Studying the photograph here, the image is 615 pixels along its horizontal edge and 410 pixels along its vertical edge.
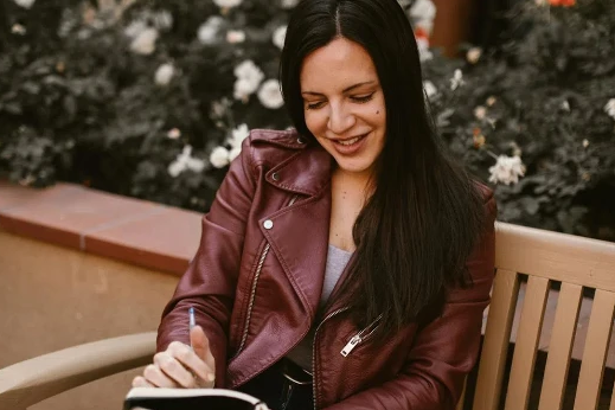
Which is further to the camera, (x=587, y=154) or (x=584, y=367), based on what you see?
(x=587, y=154)

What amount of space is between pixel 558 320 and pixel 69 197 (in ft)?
5.97

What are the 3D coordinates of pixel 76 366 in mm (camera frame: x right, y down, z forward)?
(-522, 365, 2059)

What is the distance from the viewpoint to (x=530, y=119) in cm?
298

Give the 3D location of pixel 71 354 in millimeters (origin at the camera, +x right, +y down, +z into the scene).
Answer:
(-543, 345, 2098)

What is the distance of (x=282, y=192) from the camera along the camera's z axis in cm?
206

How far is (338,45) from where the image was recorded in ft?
6.04

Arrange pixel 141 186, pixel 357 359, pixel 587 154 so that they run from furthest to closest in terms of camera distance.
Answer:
1. pixel 141 186
2. pixel 587 154
3. pixel 357 359

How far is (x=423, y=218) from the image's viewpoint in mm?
1926

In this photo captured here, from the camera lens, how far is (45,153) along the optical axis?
3.35 meters

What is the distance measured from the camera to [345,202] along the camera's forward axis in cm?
207

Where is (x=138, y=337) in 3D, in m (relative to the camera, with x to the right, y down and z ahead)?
(-0.41, 0.32, 2.24)

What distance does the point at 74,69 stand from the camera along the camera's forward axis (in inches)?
144

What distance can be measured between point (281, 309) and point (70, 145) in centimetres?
163

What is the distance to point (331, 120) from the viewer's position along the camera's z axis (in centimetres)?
189

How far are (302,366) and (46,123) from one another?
184 centimetres

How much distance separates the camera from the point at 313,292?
6.38ft

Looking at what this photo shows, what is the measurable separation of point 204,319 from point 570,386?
906 mm

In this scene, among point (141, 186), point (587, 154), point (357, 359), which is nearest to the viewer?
point (357, 359)

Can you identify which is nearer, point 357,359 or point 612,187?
point 357,359

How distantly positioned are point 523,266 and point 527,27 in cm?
256

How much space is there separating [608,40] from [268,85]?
1.16m

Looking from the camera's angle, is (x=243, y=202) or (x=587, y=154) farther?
(x=587, y=154)
